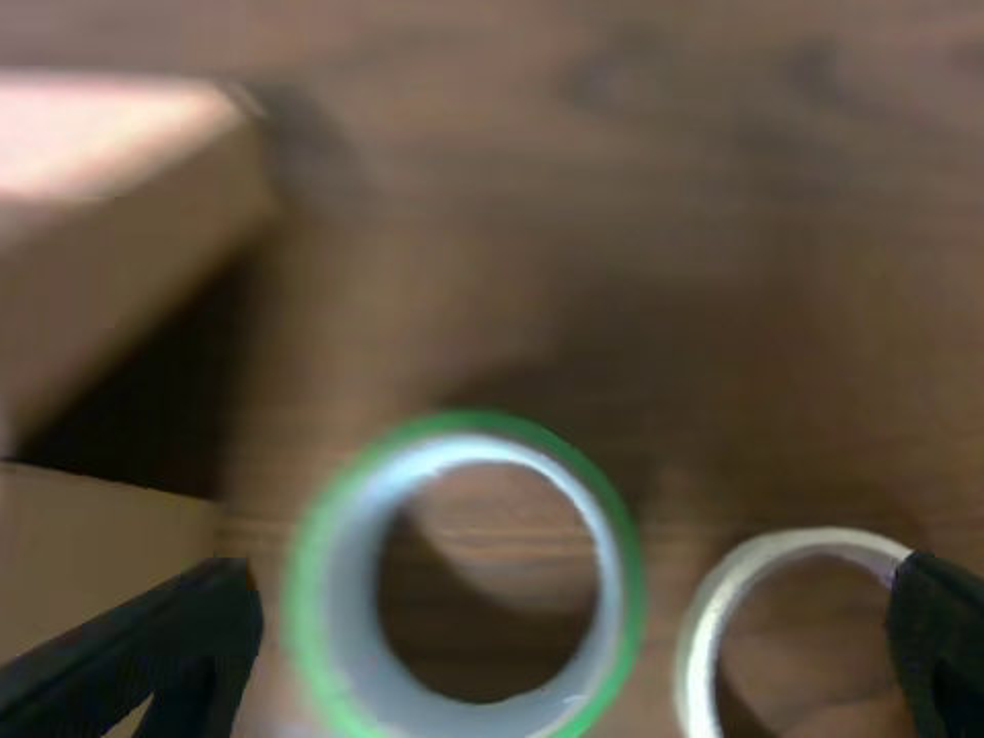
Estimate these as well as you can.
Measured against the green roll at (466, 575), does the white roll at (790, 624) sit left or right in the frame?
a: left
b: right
b
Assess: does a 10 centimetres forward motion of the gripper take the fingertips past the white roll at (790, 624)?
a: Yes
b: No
a
